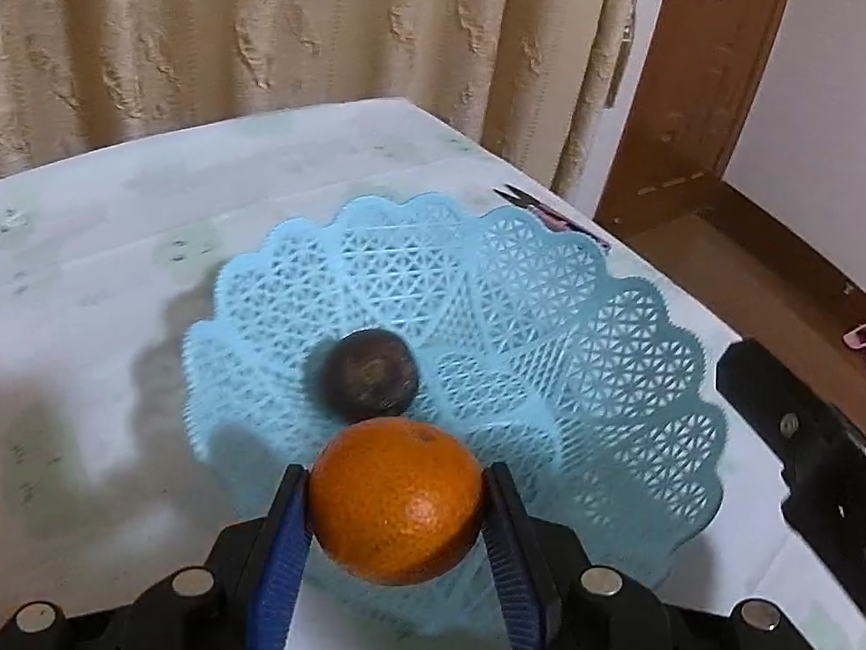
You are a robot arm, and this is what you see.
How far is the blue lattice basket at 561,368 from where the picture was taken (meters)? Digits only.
0.263
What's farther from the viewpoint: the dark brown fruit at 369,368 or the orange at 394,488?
dark brown fruit
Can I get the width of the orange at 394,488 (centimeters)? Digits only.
3.4
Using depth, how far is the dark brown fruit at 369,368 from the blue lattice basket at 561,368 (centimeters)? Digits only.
9.9
